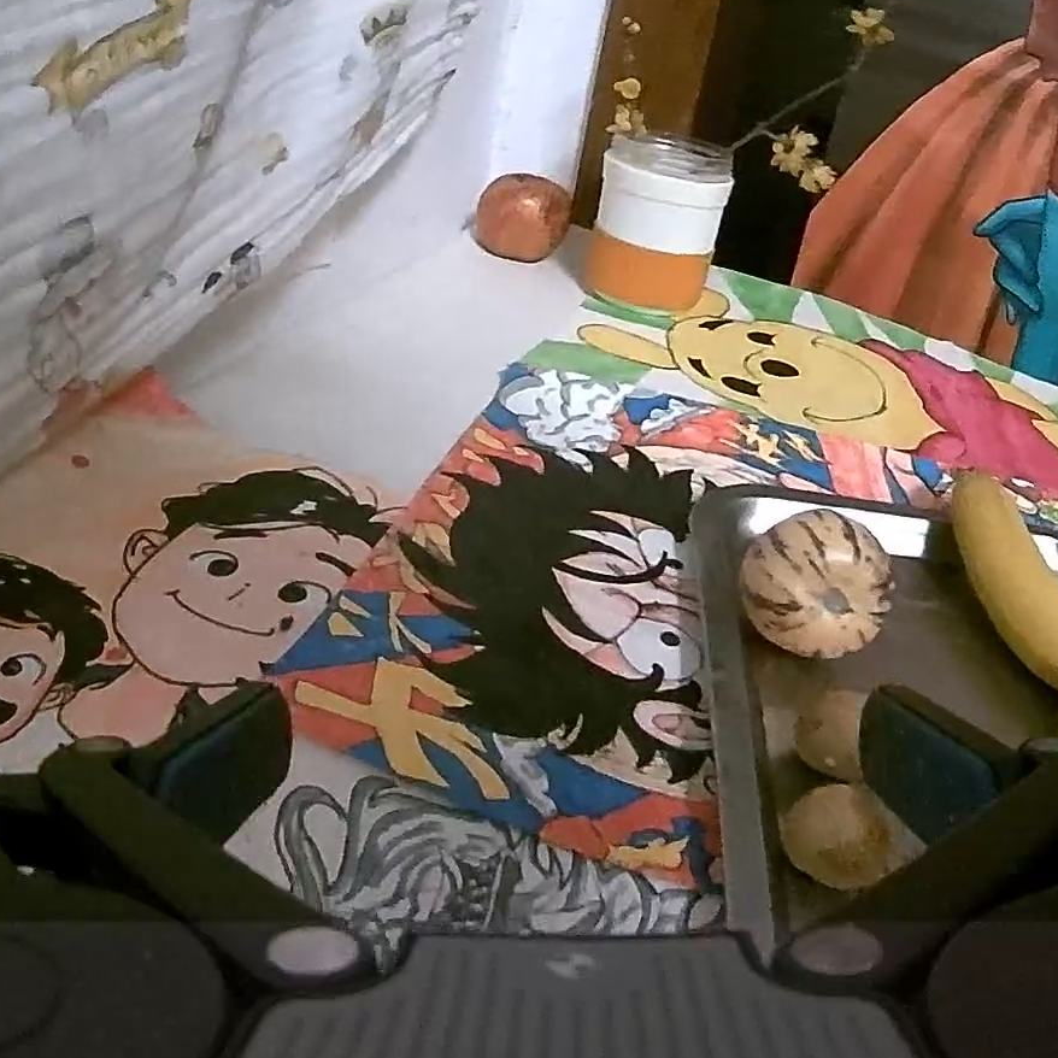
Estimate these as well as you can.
Query: in the image, relative to the metal tray seen at column 938, row 642, is the white-and-orange jar left or right?
(a) right (b) left
Result: (b) left
Query: Is the white-and-orange jar over 0.1 meters wide?
(a) No (b) Yes
Result: (a) No
Query: Direction in the image for moving the metal tray seen at column 938, row 642 to the white-and-orange jar? Pick up or down.
(a) up (b) down
Result: (a) up
Query: Looking at the metal tray seen at column 938, row 642, would the white-and-orange jar have to come closer to the camera or go farther from it to end up there?
(a) closer (b) farther
Result: (a) closer
